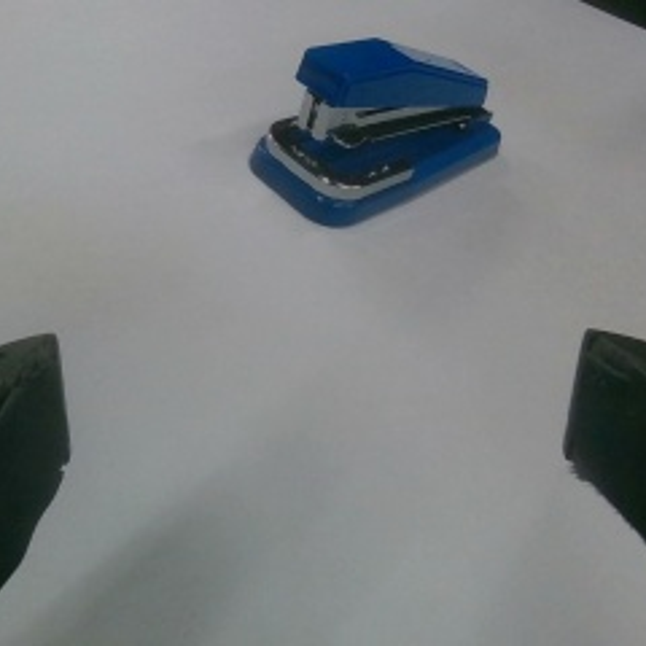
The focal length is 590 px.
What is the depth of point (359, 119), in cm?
23.5
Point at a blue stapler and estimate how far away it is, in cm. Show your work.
Position in the image: (391, 127)
Edge pixels: (257, 174), (464, 70)
Apparent size = √((464 − 257)² + (174 − 70)²) = 232 px
Real size ≈ 10.2 cm
Distance from the camera = focal length × real size ÷ apparent size = 590 × 10.2 ÷ 232 = 25.9 cm
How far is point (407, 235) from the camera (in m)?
0.241
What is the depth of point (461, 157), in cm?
27.7
